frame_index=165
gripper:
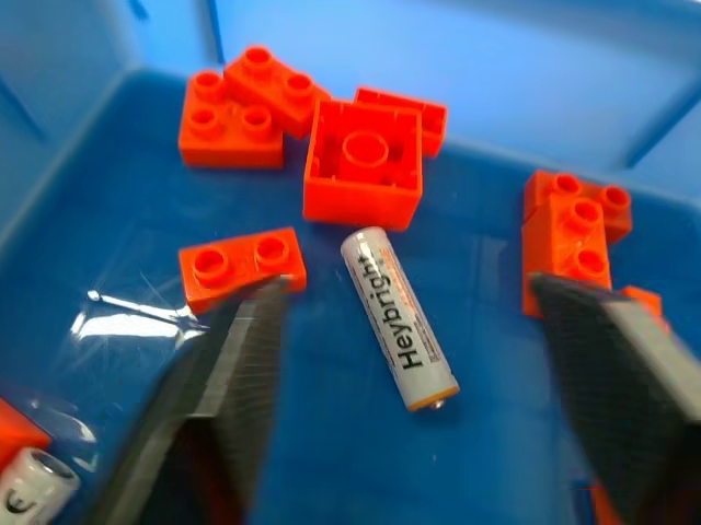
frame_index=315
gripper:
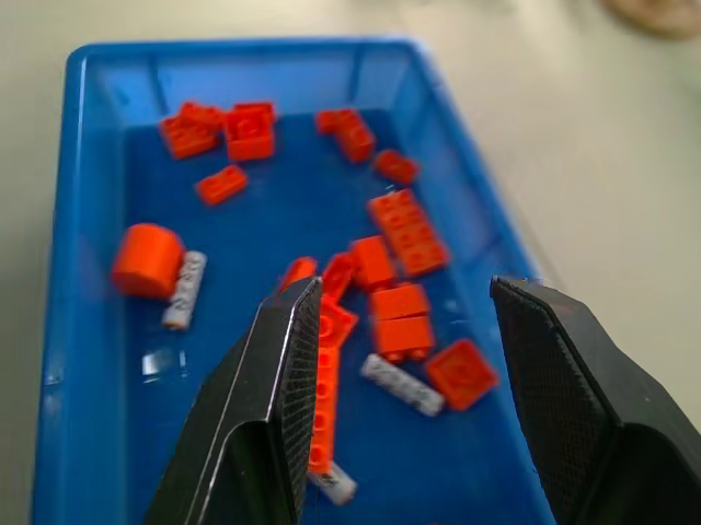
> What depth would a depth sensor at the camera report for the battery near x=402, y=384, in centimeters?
23.7cm
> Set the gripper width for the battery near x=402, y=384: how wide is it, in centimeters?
1.5cm
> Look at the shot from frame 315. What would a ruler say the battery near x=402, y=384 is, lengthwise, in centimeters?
4.9cm
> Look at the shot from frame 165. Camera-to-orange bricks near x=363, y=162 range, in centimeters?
13.8cm
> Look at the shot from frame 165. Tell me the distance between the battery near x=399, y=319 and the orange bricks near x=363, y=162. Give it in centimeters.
5.1cm
